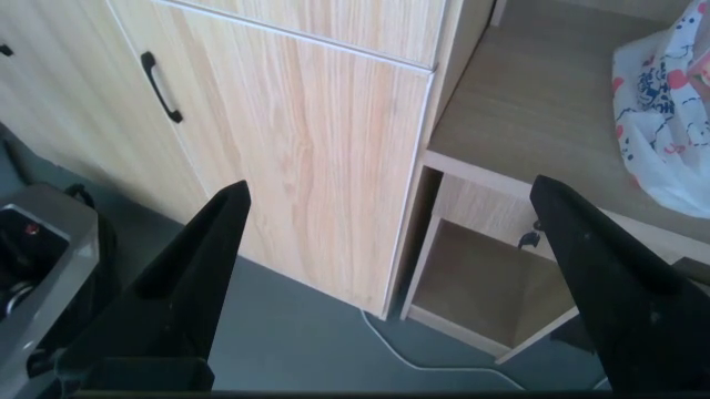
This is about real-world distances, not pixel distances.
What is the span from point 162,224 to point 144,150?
0.432 m

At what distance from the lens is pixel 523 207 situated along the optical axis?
0.455m

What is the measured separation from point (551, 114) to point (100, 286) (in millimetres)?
1082

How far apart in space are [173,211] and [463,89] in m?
0.813

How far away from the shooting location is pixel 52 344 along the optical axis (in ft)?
2.645

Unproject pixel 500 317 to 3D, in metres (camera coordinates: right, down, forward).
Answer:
(0.336, 0.269, 0.893)

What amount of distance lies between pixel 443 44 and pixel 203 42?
0.296 meters

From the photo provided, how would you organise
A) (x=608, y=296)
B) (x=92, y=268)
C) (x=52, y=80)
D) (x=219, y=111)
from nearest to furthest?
(x=608, y=296) → (x=219, y=111) → (x=52, y=80) → (x=92, y=268)

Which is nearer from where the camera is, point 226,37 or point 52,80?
point 226,37

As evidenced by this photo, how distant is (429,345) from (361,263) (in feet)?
1.273

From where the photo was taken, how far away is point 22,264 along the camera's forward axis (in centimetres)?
98.3

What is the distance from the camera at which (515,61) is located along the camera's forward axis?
1.805 ft

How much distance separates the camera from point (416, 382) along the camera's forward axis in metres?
0.918

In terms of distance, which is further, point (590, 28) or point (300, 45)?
point (590, 28)

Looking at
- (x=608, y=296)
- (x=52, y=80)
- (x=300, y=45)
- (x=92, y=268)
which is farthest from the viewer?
(x=92, y=268)

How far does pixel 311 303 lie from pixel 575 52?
80.9 cm

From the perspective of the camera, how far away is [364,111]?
42.9 cm

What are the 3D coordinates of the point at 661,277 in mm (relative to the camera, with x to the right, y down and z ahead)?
(68, 16, 84)

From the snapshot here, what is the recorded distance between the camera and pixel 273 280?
3.396 ft

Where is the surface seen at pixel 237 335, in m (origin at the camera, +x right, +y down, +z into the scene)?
(-0.322, 0.336, 0.954)

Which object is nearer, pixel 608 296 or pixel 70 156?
pixel 608 296

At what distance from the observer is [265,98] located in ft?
1.565

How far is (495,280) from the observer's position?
3.076 ft
